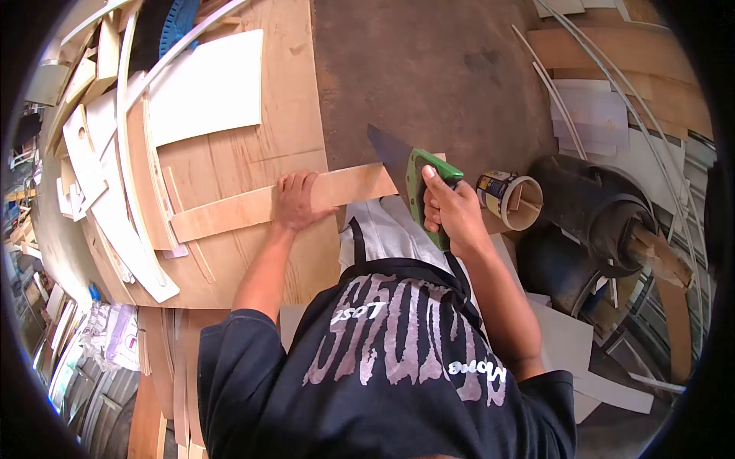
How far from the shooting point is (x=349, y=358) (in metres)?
0.213

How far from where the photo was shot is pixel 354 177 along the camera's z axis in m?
0.547

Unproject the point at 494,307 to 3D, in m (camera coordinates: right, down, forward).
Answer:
(0.191, 0.128, 0.293)

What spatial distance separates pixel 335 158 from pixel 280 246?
0.926 metres

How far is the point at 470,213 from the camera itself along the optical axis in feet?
0.924

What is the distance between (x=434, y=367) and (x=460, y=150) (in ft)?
4.389

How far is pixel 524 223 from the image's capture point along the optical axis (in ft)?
3.732

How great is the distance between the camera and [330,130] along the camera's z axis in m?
1.283

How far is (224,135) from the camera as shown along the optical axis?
47.2cm

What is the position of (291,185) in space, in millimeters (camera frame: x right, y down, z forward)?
(-160, -77, 490)

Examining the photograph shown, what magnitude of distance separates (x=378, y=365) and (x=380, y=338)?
31mm

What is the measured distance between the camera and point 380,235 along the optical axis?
602mm

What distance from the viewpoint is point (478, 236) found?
27.8 cm

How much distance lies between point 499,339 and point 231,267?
0.673 metres

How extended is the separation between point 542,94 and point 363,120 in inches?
55.44

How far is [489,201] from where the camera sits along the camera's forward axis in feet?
4.173

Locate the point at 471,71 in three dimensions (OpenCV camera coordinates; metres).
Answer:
(0.652, -0.921, 1.123)

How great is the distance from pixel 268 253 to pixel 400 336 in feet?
0.969
